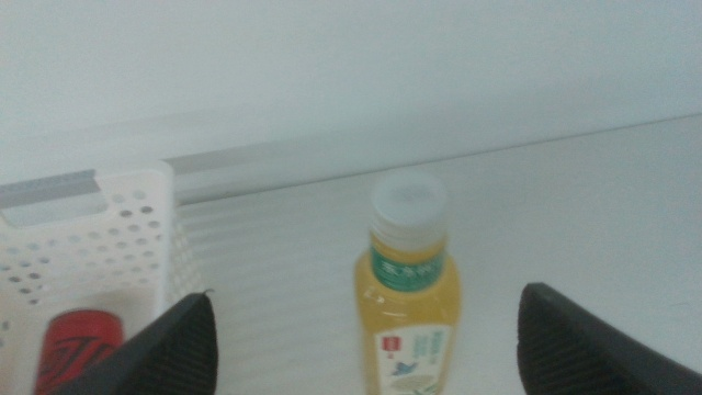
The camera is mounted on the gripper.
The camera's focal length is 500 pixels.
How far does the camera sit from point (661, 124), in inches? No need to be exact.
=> I'd say 22 inches.
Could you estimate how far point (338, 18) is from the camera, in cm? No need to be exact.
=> That's 39 centimetres.
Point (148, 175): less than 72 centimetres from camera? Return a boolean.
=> True
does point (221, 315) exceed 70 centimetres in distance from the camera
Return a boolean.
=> False
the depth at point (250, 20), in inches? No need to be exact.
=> Close to 15 inches.
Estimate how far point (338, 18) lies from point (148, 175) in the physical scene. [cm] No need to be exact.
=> Roughly 18 centimetres in a straight line.
